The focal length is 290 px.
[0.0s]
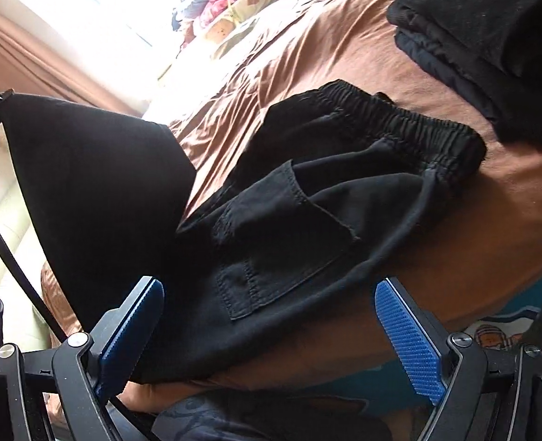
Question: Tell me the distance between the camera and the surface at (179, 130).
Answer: Along the camera's viewing axis, the surface at (179, 130) is 72.1 cm out.

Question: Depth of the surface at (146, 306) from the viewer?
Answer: The camera sees the surface at (146, 306) at a depth of 9.3 cm.

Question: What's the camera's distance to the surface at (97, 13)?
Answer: The scene depth at the surface at (97, 13) is 167.6 cm.

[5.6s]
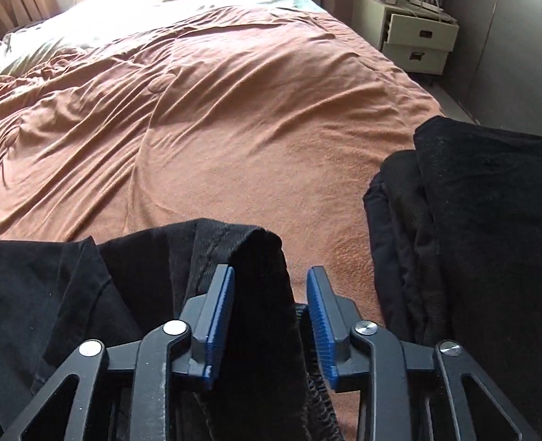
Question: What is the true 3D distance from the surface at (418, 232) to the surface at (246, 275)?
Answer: Between the surface at (418, 232) and the surface at (246, 275), the distance is 13.1 cm.

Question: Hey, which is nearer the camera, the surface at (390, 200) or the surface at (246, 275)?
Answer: Of the surface at (390, 200) and the surface at (246, 275), the camera is closer to the surface at (246, 275).

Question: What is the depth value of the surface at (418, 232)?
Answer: The camera is separated from the surface at (418, 232) by 18.7 cm.

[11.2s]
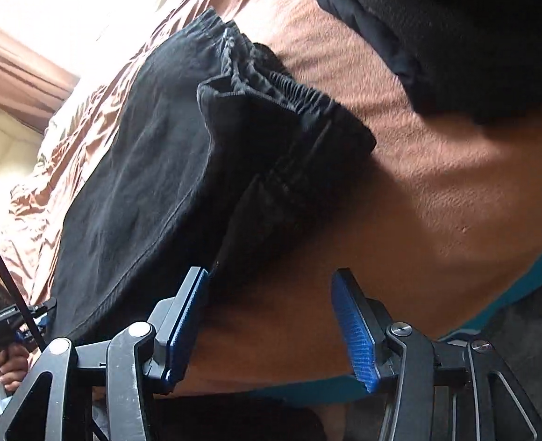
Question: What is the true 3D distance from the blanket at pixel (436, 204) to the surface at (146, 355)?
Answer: The segment joining the blanket at pixel (436, 204) and the surface at (146, 355) has a length of 13.7 cm.

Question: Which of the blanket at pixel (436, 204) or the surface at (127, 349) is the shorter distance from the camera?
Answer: Between the blanket at pixel (436, 204) and the surface at (127, 349), the lens is nearest to the surface at (127, 349).

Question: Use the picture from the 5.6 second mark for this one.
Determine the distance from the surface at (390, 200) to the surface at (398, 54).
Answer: Measured point to point, the surface at (390, 200) and the surface at (398, 54) are 129.6 cm apart.

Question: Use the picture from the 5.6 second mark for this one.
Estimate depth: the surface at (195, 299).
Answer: The surface at (195, 299) lies at roughly 9.2 cm from the camera.

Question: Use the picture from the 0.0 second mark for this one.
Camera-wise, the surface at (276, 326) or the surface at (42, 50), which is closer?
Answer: In the depth comparison of the surface at (276, 326) and the surface at (42, 50), the closer one is the surface at (276, 326).

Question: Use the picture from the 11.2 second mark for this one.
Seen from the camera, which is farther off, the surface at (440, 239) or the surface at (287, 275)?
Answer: Seen from the camera, of the surface at (440, 239) and the surface at (287, 275) the further one is the surface at (287, 275).

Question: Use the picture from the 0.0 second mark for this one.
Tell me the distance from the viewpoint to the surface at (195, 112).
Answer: The distance from the camera to the surface at (195, 112) comes out to 71.4 cm.

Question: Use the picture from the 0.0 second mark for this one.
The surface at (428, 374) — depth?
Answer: The estimated depth of the surface at (428, 374) from the camera is 6.5 cm.

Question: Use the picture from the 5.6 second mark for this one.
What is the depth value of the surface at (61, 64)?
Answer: The distance between the lens and the surface at (61, 64) is 53.5 cm.

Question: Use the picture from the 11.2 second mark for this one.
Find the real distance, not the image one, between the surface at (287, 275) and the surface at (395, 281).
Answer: The surface at (287, 275) and the surface at (395, 281) are 5.8 cm apart.

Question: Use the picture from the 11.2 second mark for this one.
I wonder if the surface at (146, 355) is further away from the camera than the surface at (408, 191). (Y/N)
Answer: N

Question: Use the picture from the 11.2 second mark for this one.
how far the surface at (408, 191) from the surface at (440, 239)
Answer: A string stretched from the surface at (408, 191) to the surface at (440, 239) would measure 3.0 cm.

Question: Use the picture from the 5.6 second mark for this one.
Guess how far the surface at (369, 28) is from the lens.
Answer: The range from the camera to the surface at (369, 28) is 116.1 cm.

